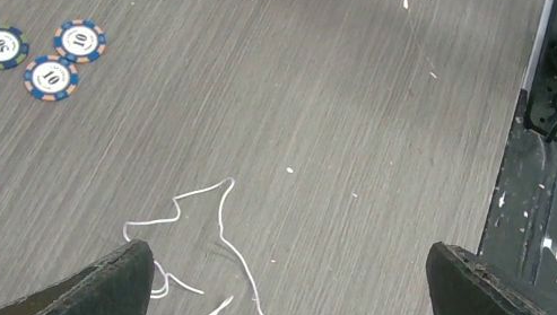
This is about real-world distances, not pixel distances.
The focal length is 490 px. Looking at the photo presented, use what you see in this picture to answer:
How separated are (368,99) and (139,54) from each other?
0.212 meters

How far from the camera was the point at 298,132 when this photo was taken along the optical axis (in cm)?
44.2

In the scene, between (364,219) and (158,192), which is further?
(364,219)

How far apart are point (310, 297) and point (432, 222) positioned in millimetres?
135

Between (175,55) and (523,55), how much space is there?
371mm

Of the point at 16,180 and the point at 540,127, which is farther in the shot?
the point at 540,127

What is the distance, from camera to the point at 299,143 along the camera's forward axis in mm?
439

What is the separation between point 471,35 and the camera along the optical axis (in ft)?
1.713

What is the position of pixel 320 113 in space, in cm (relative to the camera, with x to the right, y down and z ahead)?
(3.9, -4.0, 45.3)

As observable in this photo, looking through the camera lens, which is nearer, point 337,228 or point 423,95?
point 337,228

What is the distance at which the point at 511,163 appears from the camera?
478 millimetres

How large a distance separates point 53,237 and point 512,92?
0.458m

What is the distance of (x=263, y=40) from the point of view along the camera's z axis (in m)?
0.466

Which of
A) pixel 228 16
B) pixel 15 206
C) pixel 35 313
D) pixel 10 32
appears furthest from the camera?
pixel 228 16

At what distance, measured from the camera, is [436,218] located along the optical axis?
44.1 cm

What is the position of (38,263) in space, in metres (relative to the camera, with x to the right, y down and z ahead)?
(-0.176, 0.079, 0.364)

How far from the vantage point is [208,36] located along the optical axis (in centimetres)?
45.5

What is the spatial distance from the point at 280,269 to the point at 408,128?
186 millimetres

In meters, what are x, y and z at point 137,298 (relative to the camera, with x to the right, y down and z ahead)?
(-0.038, 0.039, 0.133)

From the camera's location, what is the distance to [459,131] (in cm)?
47.8

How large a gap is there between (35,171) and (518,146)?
1.458ft

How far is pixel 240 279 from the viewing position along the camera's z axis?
38.8cm

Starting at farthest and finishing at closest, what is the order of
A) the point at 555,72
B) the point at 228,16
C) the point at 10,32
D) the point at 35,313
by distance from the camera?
the point at 555,72 → the point at 228,16 → the point at 10,32 → the point at 35,313
